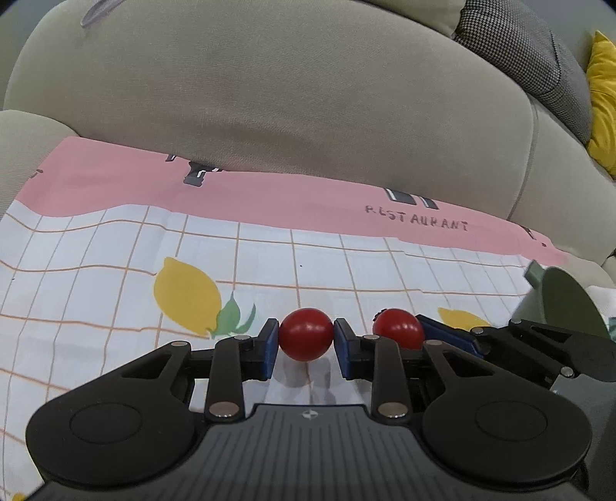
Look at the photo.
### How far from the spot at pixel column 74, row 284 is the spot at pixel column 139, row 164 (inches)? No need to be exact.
7 inches

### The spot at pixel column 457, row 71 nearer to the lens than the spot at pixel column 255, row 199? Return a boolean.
false

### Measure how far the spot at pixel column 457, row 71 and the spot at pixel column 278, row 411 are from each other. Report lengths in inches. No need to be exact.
19 inches

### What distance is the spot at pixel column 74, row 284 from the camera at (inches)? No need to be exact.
7 inches

